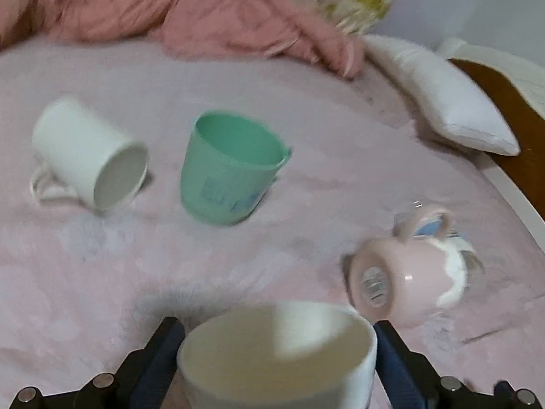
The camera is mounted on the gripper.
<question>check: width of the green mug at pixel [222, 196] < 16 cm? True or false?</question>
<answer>true</answer>
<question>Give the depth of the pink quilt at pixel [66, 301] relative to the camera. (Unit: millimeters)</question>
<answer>171 mm</answer>
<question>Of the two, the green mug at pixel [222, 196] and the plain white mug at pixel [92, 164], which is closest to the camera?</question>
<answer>the plain white mug</answer>
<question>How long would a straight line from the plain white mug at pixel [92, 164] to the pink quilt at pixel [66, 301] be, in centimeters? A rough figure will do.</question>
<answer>11 cm</answer>
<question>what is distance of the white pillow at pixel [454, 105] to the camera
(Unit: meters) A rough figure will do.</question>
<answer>0.62 m</answer>
